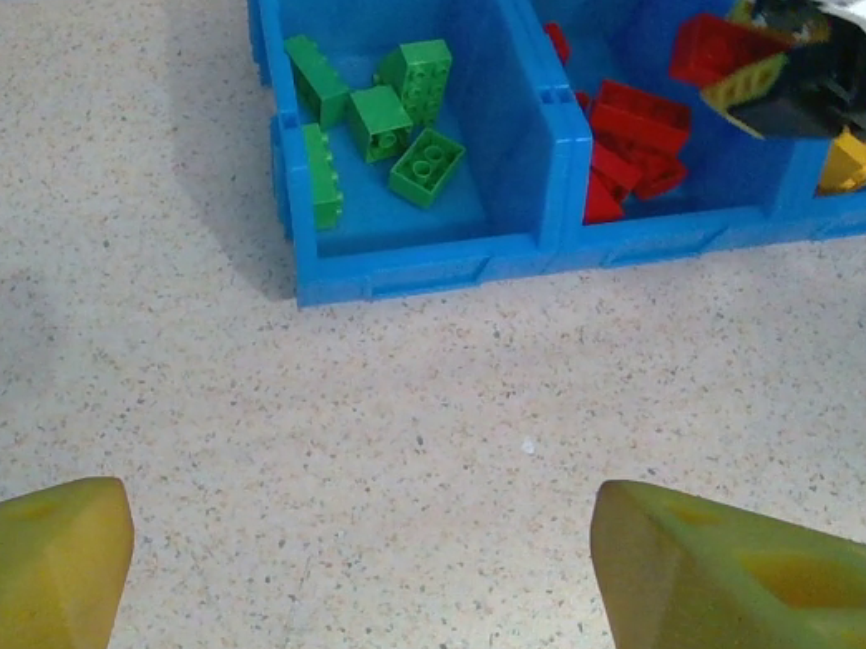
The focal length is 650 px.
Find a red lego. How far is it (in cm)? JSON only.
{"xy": [712, 47], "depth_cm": 35.4}
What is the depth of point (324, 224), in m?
0.425
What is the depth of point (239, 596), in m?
0.328
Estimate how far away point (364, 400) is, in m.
0.381
